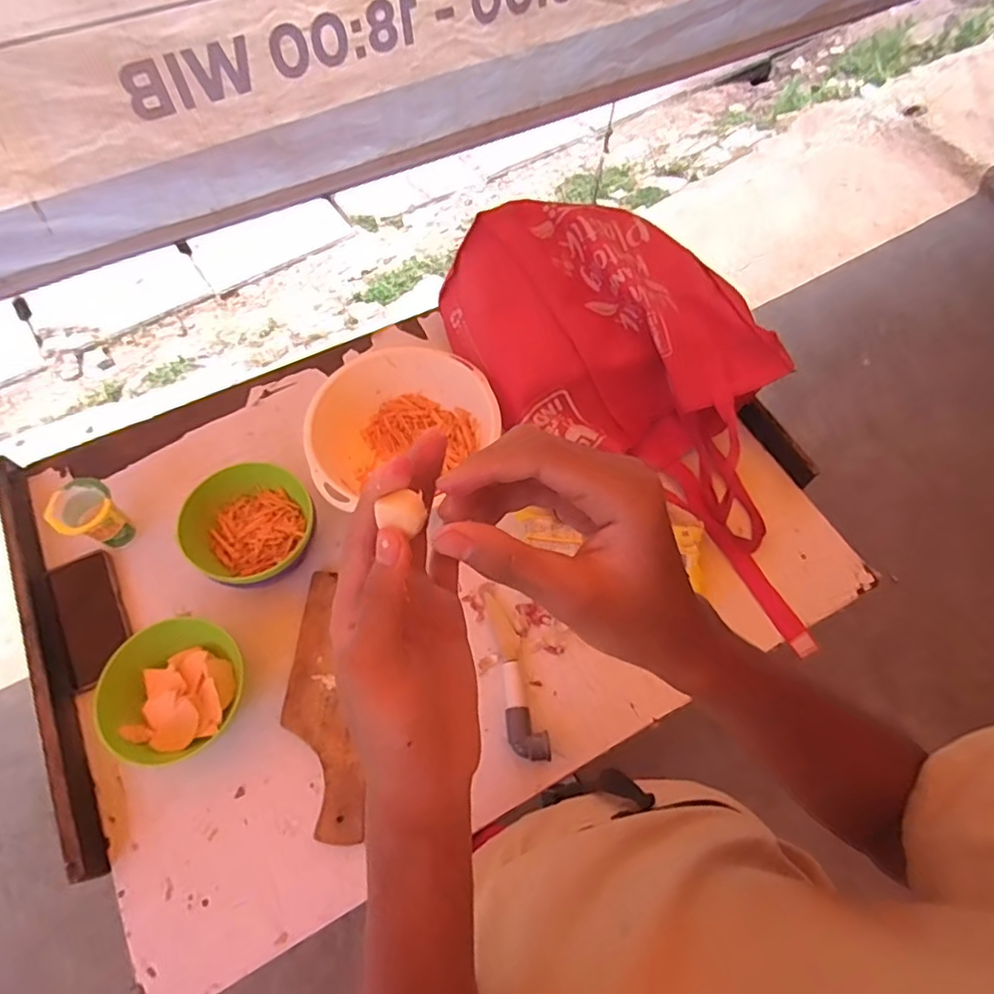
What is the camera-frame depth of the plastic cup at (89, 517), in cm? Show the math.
Edge pixels: (44, 519), (129, 520)
Real span parallel to the image plane: about 10.6 cm
Span in pixels = sqrt((129 - 44)^2 + (520 - 519)^2) = 85 px
Focal length: about 600 px
Depth = focal length * real span / span in pixels = 600 * 10.6 / 85 = 74.8 cm
